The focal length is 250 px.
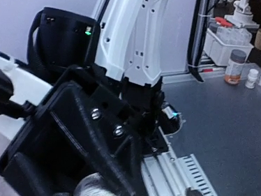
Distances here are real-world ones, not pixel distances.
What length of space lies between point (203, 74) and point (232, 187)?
44.5cm

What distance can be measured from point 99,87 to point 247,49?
2.607 feet

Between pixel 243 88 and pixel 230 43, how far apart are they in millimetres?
170

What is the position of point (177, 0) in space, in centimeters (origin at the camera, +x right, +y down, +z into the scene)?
(13.8, -28.0, 66.5)

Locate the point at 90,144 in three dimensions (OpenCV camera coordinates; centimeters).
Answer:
(-1.9, 2.3, 11.8)

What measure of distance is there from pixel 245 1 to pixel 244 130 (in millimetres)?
896

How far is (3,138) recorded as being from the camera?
1.762 ft

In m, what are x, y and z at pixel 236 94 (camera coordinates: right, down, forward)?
(0.336, -0.008, 0.737)

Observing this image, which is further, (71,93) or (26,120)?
(26,120)

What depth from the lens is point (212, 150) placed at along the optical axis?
55.0cm

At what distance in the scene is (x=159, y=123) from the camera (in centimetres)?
61.0

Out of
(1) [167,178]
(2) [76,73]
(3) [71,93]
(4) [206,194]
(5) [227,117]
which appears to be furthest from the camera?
(5) [227,117]

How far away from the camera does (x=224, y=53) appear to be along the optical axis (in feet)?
2.698

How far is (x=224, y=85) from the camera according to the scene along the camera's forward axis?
2.539ft

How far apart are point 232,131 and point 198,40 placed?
31.0 centimetres

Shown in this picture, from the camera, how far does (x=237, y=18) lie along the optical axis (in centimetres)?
120.2

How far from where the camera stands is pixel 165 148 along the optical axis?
1.772ft

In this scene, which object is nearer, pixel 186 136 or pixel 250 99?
pixel 186 136

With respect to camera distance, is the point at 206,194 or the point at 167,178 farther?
the point at 167,178

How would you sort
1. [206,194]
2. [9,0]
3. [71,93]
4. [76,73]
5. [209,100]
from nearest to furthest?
[71,93], [76,73], [206,194], [9,0], [209,100]

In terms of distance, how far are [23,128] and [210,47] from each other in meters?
0.843

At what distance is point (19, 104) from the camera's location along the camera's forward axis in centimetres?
15.5

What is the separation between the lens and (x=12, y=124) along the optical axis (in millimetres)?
163
